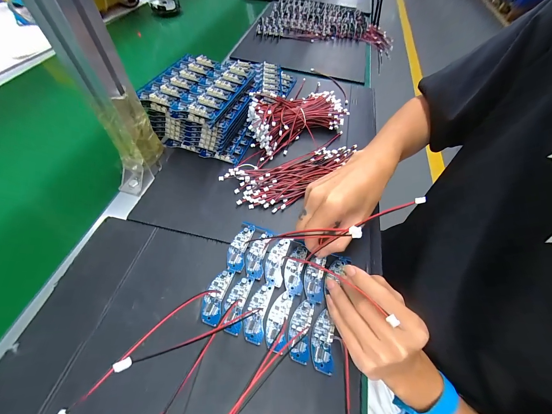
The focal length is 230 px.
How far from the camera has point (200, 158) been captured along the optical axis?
41.0 centimetres

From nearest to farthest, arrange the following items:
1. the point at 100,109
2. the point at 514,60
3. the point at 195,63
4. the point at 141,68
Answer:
the point at 514,60
the point at 100,109
the point at 195,63
the point at 141,68

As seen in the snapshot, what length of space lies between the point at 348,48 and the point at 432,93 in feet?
1.775

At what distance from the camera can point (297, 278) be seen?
0.296 meters

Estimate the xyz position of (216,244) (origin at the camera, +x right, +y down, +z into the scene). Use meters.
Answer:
(-0.082, 0.052, 0.321)

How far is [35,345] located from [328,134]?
51.8 centimetres

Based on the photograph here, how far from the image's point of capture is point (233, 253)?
308 mm

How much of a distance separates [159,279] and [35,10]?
0.286m

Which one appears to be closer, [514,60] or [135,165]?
[514,60]

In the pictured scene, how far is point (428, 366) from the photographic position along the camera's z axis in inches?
10.03

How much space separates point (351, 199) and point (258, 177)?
6.96 inches

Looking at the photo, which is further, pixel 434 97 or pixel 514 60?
pixel 434 97

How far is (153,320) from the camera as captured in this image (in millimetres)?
263

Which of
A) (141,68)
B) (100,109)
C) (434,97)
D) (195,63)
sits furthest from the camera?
(141,68)

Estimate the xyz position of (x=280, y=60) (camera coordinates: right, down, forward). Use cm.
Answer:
(1.4, -44.4, 71.4)

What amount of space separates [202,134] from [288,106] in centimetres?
17.5

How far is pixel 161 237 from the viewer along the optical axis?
324 mm

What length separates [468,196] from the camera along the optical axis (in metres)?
0.277

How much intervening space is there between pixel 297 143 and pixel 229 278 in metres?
0.292

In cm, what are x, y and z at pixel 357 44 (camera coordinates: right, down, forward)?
(26.3, -52.4, 75.7)

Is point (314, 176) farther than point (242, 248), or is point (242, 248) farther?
point (314, 176)

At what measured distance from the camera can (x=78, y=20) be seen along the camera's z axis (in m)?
0.216

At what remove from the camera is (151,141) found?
0.355 m
